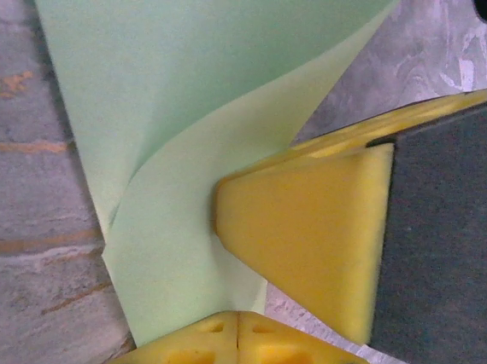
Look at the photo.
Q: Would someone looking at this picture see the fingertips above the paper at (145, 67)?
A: nope
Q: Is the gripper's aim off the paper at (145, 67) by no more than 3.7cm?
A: nope
